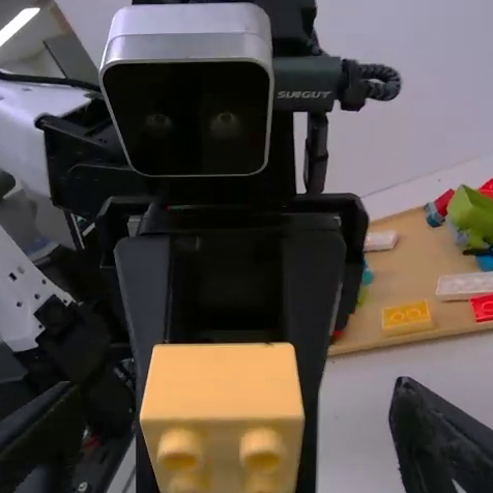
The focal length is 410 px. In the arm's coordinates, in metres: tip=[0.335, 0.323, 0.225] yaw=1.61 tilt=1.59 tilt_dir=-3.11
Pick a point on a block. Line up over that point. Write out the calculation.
Block: at (224, 399)
Going straight down, the gripper lands at: (235, 402)
Gap right in the picture ≈ 0.003 m
Gap up in the picture ≈ -0.010 m
Picture right, in the arm's axes = (cos(yaw), sin(yaw)) = (cos(1.61), sin(1.61)) = (-0.039, 0.999)
Picture up, in the arm's axes = (-sin(yaw), cos(yaw)) = (-0.999, -0.039)
Move = gap right × picture right + gap up × picture up = 0.003 × (-0.039, 0.999) + (-0.010) × (-0.999, -0.039) = (0.010, 0.003) m
New position = tip + move = (0.335, 0.323) + (0.010, 0.003) = (0.345, 0.326) m
Length of the move = √(0.010² + 0.003²) = 0.010 m
Lined up before the move (within 0.02 m)? 0.010 < 0.02, so yes
